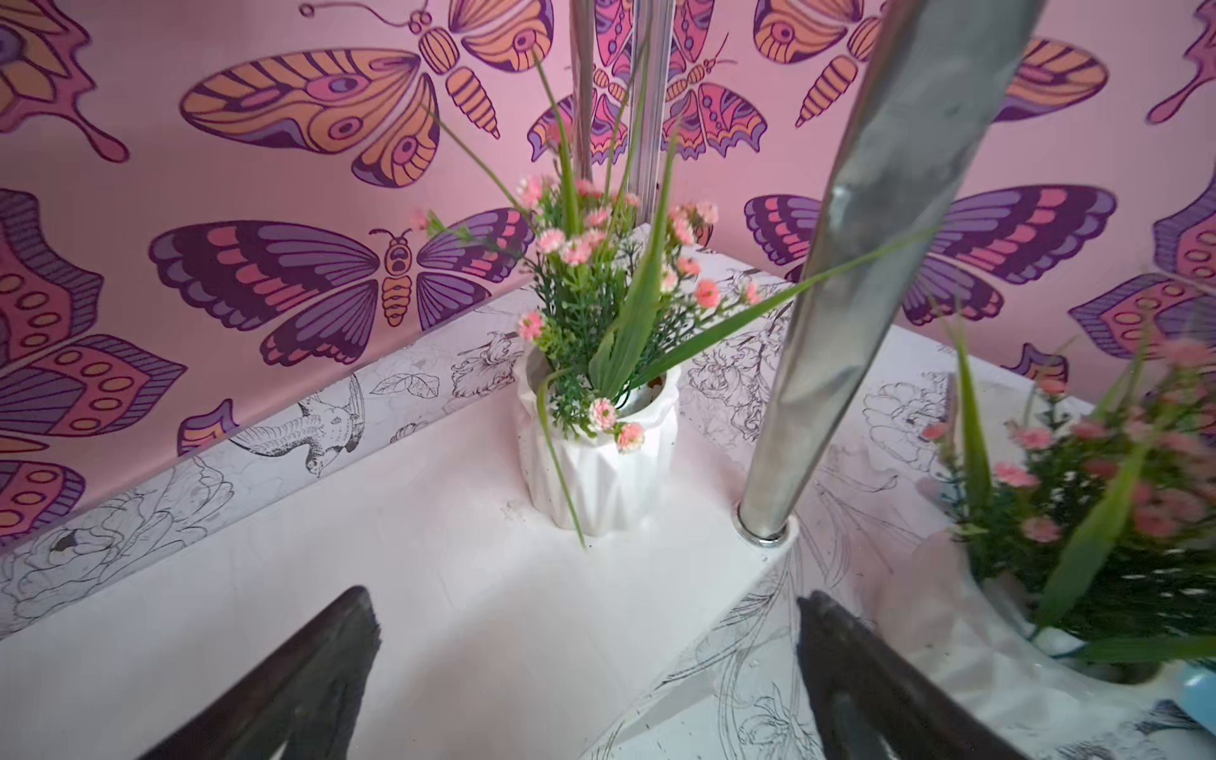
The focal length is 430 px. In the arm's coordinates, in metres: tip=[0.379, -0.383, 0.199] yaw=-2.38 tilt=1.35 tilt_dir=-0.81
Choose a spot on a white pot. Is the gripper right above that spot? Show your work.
White pot: pixel (614, 481)
Spot straight below the gripper: (590, 751)
Error right in the image ≈ 0.012 m
Error up in the image ≈ 0.084 m
Image right, in the arm's axes = (cos(yaw), sin(yaw)) = (cos(-2.38), sin(-2.38)) = (-0.724, -0.690)
Image up, in the arm's axes = (-sin(yaw), cos(yaw)) = (0.690, -0.724)
Move = error right × image right + error up × image up = 0.012 × (-0.724, -0.690) + 0.084 × (0.690, -0.724) = (0.049, -0.069) m
New position = tip + move = (0.379, -0.383) + (0.049, -0.069) = (0.428, -0.452) m
Distance to move = √(0.049² + (-0.069)²) = 0.085 m
Lined up (within 0.02 m)? 0.085 ≥ 0.02, so no
